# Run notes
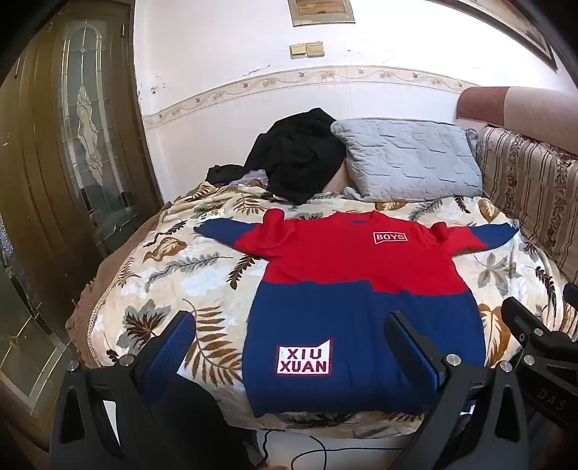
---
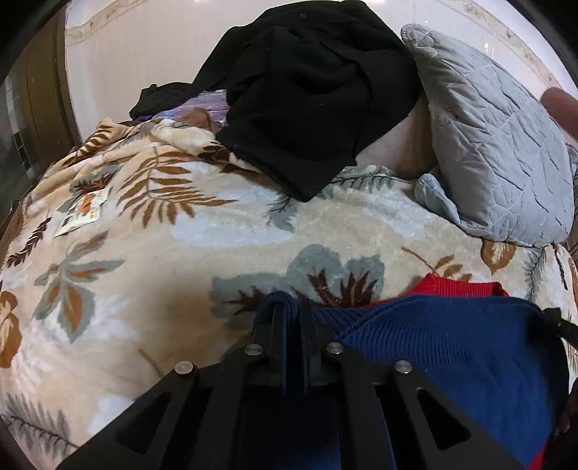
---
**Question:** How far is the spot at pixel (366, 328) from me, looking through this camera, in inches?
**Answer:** Around 5.3 inches.

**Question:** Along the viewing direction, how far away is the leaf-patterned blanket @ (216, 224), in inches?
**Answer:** Estimated at 8.6 inches.

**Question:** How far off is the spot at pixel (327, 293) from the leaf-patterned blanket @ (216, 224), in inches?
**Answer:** Straight line: 5.0 inches.

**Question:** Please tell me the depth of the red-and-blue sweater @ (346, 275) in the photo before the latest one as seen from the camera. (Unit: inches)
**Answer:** That's 16.0 inches.

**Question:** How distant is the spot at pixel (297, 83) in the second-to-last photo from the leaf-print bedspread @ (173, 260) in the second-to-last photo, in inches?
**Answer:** Roughly 39.1 inches.

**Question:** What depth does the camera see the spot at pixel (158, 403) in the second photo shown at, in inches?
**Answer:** Roughly 1.9 inches.

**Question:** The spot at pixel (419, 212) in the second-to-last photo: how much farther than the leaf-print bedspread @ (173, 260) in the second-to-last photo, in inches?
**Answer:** Roughly 3.5 inches.

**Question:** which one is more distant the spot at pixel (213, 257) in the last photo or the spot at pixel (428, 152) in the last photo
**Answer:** The spot at pixel (428, 152) in the last photo, it's more distant.

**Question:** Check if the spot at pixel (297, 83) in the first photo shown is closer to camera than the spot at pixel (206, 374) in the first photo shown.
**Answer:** No

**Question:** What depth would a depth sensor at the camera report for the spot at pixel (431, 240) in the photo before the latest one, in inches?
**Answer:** About 18.6 inches from the camera.

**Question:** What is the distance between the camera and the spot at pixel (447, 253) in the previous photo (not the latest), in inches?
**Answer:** 15.9 inches.

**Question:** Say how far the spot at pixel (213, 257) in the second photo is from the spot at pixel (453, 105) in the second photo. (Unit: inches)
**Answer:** Roughly 14.2 inches in a straight line.

